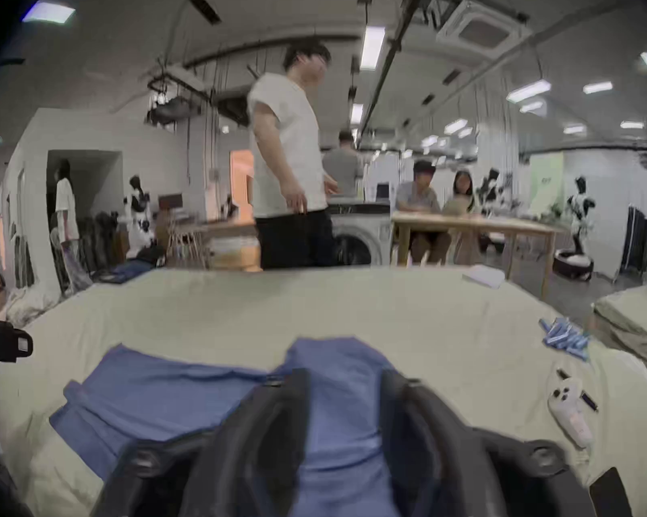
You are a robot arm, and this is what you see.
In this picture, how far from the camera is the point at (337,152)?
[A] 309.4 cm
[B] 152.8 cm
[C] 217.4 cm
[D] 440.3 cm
C
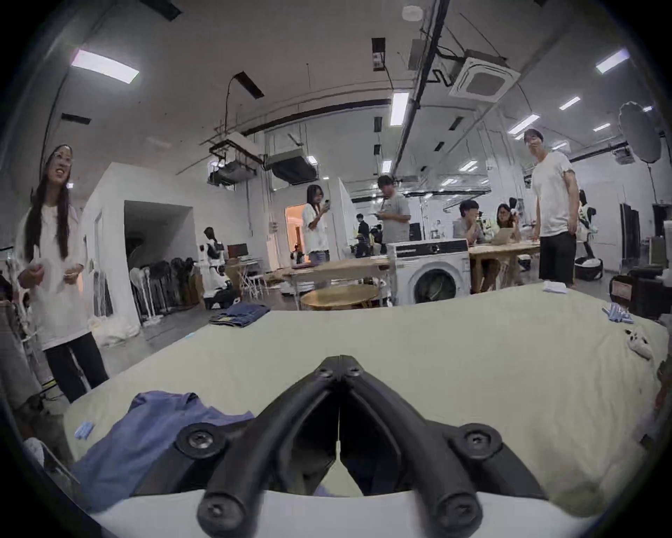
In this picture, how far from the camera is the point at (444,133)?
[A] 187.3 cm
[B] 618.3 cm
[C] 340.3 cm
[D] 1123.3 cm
B
